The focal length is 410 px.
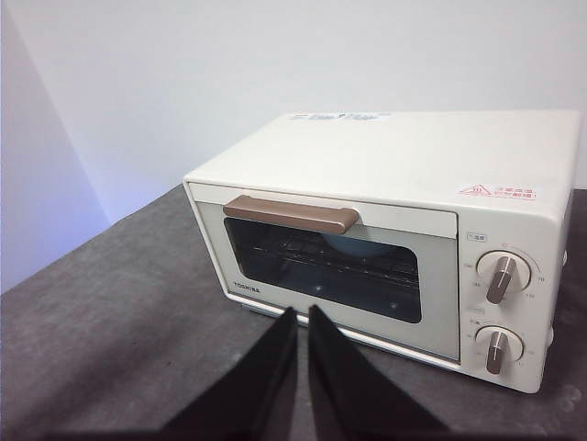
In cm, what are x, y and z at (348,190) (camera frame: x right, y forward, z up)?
(4.0, 34.7, 2.4)

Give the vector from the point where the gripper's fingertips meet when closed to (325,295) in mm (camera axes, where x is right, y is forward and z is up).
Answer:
(25, 321, -52)

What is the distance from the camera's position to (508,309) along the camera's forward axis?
0.318m

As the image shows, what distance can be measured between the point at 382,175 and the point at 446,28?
0.372 metres

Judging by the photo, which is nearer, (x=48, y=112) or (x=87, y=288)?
(x=87, y=288)

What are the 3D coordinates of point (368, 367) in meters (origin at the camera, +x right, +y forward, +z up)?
(0.014, 0.086, -0.031)

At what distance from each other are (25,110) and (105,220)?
377mm

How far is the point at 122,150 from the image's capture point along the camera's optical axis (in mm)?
1081

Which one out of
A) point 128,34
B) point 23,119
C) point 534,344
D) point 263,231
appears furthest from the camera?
point 23,119

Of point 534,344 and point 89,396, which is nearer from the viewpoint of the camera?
point 534,344

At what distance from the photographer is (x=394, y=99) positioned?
27.47 inches

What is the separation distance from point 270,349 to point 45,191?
4.002 feet

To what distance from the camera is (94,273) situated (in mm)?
714

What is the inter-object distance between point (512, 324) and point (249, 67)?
648 mm

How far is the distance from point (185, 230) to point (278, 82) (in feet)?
1.083

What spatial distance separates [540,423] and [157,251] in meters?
0.613

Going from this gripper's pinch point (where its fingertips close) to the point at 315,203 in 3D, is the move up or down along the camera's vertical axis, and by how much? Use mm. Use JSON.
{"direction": "up", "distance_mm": 44}

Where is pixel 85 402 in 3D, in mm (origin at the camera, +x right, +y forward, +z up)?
(-244, 472, -209)

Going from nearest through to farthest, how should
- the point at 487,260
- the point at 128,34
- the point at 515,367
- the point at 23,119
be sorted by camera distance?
the point at 487,260 < the point at 515,367 < the point at 128,34 < the point at 23,119

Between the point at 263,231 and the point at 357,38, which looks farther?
the point at 357,38

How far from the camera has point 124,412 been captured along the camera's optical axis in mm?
450

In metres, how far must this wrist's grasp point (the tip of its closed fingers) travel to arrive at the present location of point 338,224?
0.214

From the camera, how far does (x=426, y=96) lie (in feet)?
2.202

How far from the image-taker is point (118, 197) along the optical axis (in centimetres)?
120.5

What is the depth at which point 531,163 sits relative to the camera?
1.078 ft

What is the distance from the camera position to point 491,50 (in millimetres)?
594

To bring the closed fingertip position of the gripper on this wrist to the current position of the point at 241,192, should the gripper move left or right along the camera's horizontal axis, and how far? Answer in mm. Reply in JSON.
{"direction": "left", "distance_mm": 60}
